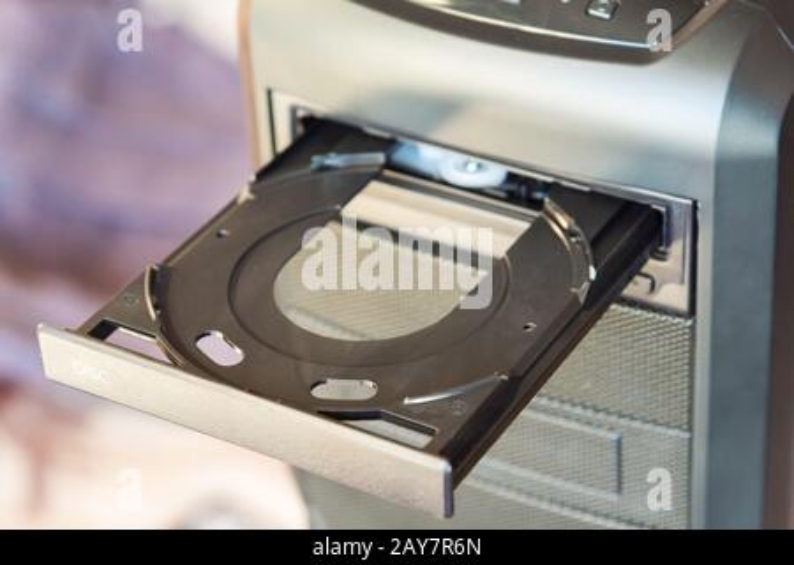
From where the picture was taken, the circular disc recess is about 77.7 centimetres away.
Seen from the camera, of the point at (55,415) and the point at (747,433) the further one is the point at (55,415).
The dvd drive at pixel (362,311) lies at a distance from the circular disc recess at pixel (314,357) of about 4.6 centimetres.
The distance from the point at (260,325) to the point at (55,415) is 27.3 centimetres.
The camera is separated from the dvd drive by 82.0 centimetres.
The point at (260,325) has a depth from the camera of 79.2 centimetres.
